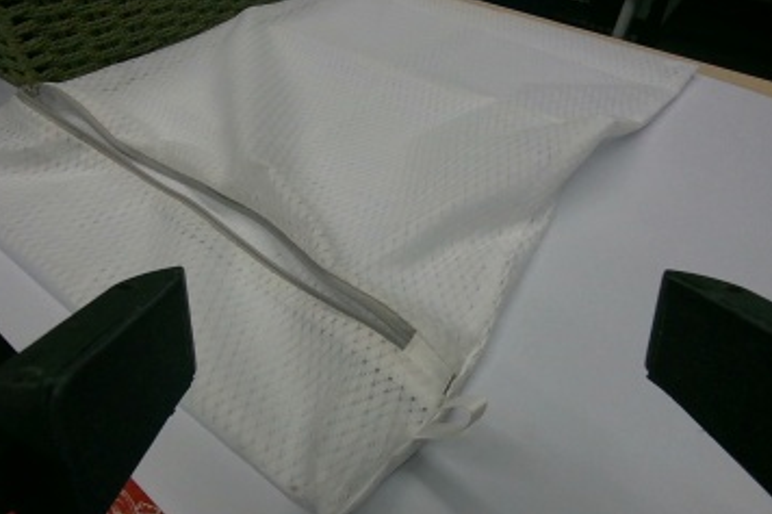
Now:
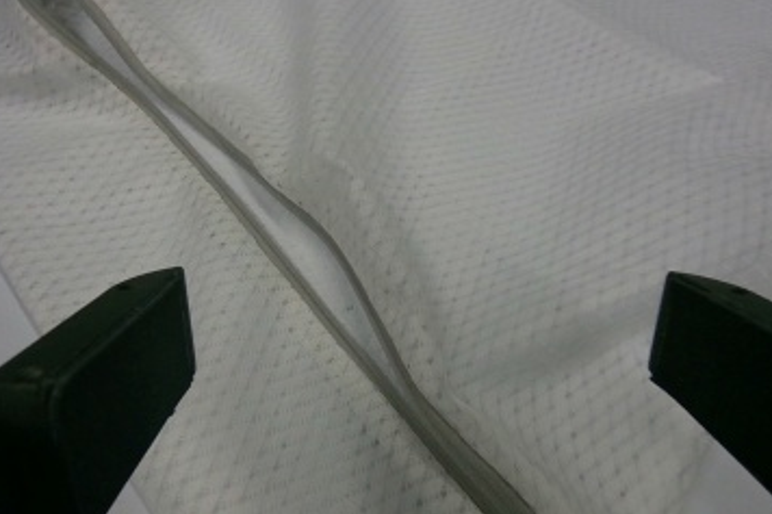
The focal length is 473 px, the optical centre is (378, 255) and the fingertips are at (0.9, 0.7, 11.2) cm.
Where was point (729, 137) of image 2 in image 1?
[504, 126]
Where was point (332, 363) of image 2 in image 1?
[270, 282]
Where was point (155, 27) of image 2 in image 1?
[121, 112]
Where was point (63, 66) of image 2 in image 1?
[58, 140]
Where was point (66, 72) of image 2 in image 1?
[59, 145]
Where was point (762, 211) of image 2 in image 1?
[527, 158]
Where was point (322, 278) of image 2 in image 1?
[258, 241]
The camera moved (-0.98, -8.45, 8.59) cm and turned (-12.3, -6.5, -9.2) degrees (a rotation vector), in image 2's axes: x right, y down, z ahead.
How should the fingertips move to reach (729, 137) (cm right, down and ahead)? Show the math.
In image 1: (504, 126)
Lens distortion: small
With the camera's turn undone = (504, 126) rotated by (12.3, 6.5, 9.2) degrees = (608, 30)
Parallax in x = 608 − 729 = -121 px
Pixels from centre = 608 − 378 = 230 px
Depth = (focal length × move right − pixels from centre × move ahead) ÷ parallax = (473 × (-0.98) − 230 × 8.59) ÷ (-121) = (-463.54 − 1975.7) ÷ (-121) = -2439.24 ÷ (-121) = 20.2 cm
Right of the camera ≈ 15.2 cm
Down from the camera ≈ -5.1 cm
Offset = (right, down, depth) − fingertips = (15.2, -5.1, 20.2) − (0.9, 0.7, 11.2) = (14.3, -5.8, 9.0) cm
Between the fingers? no
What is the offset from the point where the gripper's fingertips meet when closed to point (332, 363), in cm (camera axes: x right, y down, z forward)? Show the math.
In image 1: (270, 282)
Lens distortion: small
With the camera's turn undone = (270, 282) rotated by (12.3, 6.5, 9.2) degrees = (329, 167)
Parallax in y = 167 − 363 = -196 px
Pixels from centre = 167 − 255 = -88 px
Depth = (focal length × move down − pixels from centre × move ahead) ÷ parallax = (473 × (-8.45) − (-88) × 8.59) ÷ (-196) = (-3996.85 − (-755.92)) ÷ (-196) = -3240.93 ÷ (-196) = 16.5 cm
Right of the camera = (x − centre x) × depth ÷ focal length = (332 − 378) × 16.5 ÷ 473 = -1.6 cm
Down from the camera = (y − centre y) × depth ÷ focal length = (363 − 255) × 16.5 ÷ 473 = 3.8 cm
Offset = (right, down, depth) − fingertips = (-1.6, 3.8, 16.5) − (0.9, 0.7, 11.2) = (-2.5, 3.1, 5.3) cm
Between the fingers? no
